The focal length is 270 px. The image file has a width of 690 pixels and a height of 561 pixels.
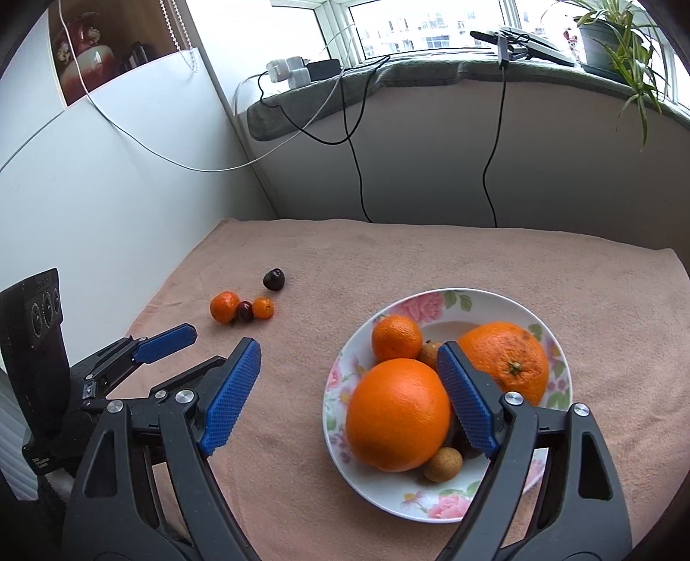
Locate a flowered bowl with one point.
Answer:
[431,511]

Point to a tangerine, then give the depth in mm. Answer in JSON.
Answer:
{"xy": [504, 362], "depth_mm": 127}

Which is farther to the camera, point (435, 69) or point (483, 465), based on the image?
point (435, 69)

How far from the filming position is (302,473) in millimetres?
162

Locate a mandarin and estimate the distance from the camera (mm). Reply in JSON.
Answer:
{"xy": [396, 338], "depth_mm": 178}

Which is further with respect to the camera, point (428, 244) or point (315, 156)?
point (315, 156)

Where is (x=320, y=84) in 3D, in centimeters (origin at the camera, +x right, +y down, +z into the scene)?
(-4.5, -32.1, 36.9)

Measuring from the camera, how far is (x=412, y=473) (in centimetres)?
13.4

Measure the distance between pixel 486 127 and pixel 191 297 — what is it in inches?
20.49

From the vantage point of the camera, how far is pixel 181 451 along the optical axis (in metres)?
0.046

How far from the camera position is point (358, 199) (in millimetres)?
505

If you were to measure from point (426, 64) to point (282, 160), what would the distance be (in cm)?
34.8

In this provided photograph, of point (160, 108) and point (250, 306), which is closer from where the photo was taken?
point (250, 306)

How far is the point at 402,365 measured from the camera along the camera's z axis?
0.153 meters

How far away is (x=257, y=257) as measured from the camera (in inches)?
15.22

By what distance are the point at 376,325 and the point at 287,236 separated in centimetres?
25.1

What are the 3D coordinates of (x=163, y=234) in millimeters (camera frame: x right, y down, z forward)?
(-336, -71, 400)

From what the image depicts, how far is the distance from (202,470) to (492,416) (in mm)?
80

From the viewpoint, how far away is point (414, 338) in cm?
17.8

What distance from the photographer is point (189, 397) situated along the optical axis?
0.222ft
